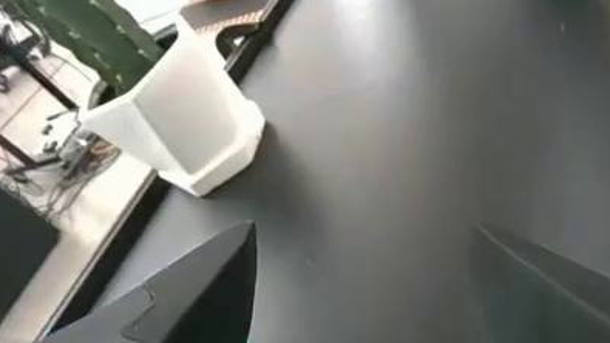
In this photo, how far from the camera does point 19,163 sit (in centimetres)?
359.4

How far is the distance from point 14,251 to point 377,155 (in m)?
2.665

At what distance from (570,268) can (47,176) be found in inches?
151.07

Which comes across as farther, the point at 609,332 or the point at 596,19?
the point at 596,19

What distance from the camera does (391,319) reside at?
31.6 cm

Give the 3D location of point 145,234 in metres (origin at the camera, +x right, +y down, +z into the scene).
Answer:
(-0.170, 0.067, 0.543)

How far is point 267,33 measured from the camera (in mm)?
722

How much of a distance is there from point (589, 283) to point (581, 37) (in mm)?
379

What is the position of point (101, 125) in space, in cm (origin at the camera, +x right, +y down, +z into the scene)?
(-19.3, -4.3, 47.8)

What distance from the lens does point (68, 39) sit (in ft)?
1.486

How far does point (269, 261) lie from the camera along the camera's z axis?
411 mm

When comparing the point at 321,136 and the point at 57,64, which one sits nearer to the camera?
the point at 321,136

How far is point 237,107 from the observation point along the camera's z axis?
20.53 inches

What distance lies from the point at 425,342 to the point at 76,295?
0.368 metres

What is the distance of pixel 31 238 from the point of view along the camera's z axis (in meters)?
2.646

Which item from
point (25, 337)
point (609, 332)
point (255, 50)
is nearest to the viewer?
point (609, 332)

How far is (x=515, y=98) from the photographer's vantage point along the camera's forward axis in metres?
0.383

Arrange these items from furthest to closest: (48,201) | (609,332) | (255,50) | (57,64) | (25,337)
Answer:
1. (57,64)
2. (48,201)
3. (25,337)
4. (255,50)
5. (609,332)

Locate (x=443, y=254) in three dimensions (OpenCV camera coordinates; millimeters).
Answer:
(91, 54, 327)

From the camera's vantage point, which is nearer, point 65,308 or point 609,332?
point 609,332

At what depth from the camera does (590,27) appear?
15.27 inches

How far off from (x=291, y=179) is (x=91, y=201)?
8.786ft

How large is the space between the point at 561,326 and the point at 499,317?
2.0 centimetres
